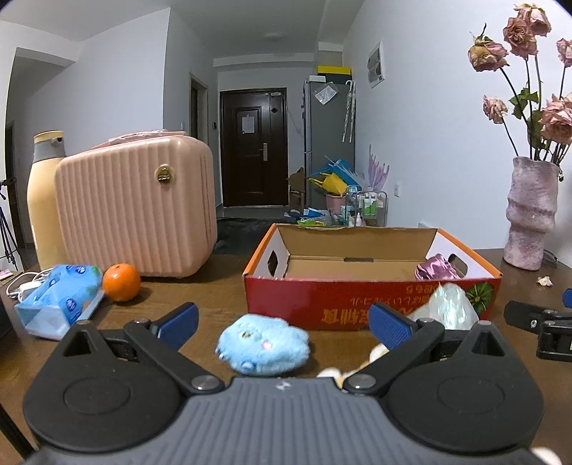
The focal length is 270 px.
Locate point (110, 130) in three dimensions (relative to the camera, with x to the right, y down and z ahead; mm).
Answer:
(-1862, -1156, 2240)

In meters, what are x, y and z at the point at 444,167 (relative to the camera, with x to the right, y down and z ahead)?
(0.780, -0.348, 1.103)

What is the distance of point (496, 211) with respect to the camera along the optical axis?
753mm

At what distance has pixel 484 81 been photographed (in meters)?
0.673

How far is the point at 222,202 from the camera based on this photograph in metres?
4.801

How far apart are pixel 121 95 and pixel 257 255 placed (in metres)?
2.896

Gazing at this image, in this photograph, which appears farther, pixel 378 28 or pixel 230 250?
pixel 378 28

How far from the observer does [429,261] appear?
360 mm

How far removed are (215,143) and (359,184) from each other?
9.478ft

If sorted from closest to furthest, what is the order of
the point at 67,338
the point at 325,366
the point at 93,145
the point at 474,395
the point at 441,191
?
1. the point at 474,395
2. the point at 67,338
3. the point at 325,366
4. the point at 441,191
5. the point at 93,145

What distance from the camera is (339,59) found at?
2.989m

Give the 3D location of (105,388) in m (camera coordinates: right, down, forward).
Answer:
(-0.044, 0.037, 0.047)

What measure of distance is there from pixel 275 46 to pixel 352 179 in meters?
2.782

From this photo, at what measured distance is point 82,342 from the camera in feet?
0.239

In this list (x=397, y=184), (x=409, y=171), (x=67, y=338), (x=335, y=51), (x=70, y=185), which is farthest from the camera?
(x=335, y=51)

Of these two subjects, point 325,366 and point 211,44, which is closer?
point 325,366

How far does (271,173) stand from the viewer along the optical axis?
4645 millimetres

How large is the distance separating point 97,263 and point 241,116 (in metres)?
4.502

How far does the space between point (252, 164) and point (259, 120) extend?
31.07 inches

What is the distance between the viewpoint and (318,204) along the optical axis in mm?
2968

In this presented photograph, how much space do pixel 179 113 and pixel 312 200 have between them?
6.091 ft

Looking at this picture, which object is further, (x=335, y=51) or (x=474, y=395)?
(x=335, y=51)

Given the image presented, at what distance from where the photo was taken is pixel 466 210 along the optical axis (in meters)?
0.954
